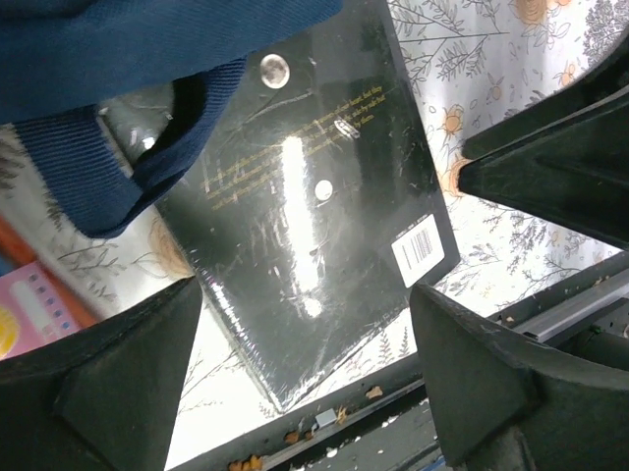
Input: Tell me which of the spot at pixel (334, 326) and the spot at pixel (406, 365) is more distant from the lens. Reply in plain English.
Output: As for the spot at pixel (334, 326) and the spot at pixel (406, 365), the farther away is the spot at pixel (406, 365).
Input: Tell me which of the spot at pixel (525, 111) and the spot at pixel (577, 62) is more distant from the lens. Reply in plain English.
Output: As for the spot at pixel (525, 111) and the spot at pixel (577, 62), the farther away is the spot at pixel (577, 62).
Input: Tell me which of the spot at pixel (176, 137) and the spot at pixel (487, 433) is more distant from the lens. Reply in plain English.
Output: As for the spot at pixel (176, 137) and the spot at pixel (487, 433), the farther away is the spot at pixel (176, 137).
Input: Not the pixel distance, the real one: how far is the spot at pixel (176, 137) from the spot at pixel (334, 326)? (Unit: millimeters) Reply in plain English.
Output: The 3D distance between the spot at pixel (176, 137) and the spot at pixel (334, 326) comes to 123 mm.
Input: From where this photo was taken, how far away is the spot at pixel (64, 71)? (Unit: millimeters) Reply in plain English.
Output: The distance from the camera to the spot at pixel (64, 71) is 119 mm.
